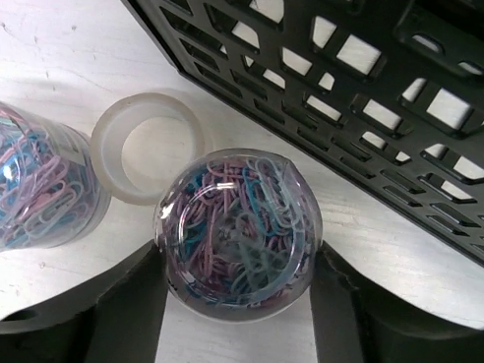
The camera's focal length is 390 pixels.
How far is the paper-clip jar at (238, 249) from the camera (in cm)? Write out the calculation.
Physical size ~ 5.9 cm
Endpoints: (238, 149), (238, 322)
Size in pixels = 322 - 149 = 173 px
Distance = focal length * physical size / size in pixels = 390 * 5.9 / 173 = 13.3 cm
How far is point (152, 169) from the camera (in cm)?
18.4
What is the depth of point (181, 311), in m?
0.18
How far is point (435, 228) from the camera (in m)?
0.16
